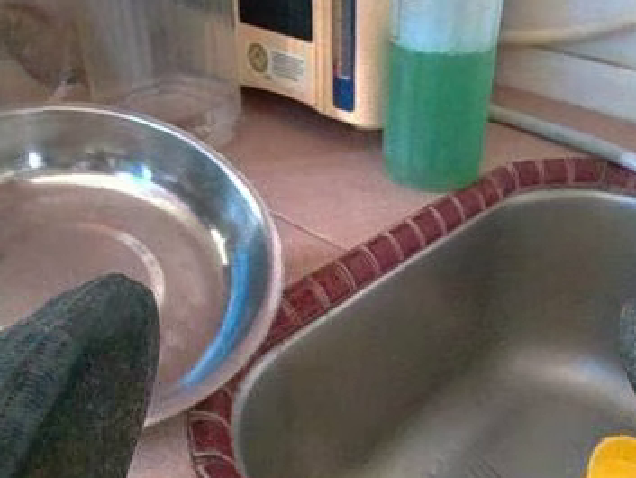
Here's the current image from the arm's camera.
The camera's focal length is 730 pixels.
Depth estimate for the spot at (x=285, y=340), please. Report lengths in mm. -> 334 mm
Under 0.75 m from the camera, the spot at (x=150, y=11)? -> yes
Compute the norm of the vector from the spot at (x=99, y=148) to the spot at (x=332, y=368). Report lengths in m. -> 0.156 m
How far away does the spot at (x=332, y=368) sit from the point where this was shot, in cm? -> 36.6 cm
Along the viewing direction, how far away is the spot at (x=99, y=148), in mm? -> 348 mm
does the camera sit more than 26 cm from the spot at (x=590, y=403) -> yes
